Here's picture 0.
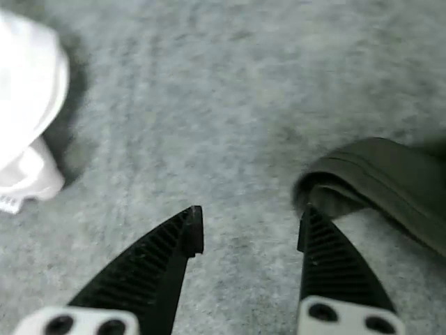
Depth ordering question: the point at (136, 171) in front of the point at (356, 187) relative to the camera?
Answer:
No
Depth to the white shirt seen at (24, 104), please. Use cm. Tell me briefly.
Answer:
Roughly 15.5 centimeters from the viewpoint.
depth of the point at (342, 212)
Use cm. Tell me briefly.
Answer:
Maybe 17.0 centimeters.
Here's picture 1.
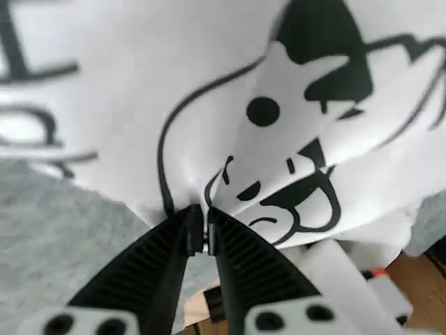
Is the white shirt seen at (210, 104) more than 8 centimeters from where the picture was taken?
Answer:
Yes
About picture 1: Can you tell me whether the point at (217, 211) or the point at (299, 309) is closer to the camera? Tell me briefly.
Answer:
Should be the point at (299, 309).
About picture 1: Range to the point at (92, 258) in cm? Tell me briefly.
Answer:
15.3 centimeters, roughly.
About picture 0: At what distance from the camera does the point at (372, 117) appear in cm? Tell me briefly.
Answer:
About 16.8 centimeters from the camera.
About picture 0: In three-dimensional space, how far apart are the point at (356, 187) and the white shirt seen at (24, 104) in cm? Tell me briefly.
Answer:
Just about 16.2 centimeters.
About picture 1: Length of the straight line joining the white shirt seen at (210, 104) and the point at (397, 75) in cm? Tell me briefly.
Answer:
My estimate is 8.5 centimeters.
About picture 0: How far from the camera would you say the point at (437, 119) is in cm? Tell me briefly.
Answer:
The point at (437, 119) sits about 16.6 centimeters away.
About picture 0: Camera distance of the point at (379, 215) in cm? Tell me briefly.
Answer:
That's 17.6 centimeters.
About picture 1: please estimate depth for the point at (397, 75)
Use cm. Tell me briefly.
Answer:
Its depth is about 13.8 centimeters.
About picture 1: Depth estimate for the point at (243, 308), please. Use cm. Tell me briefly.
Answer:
Somewhere near 7.9 centimeters.
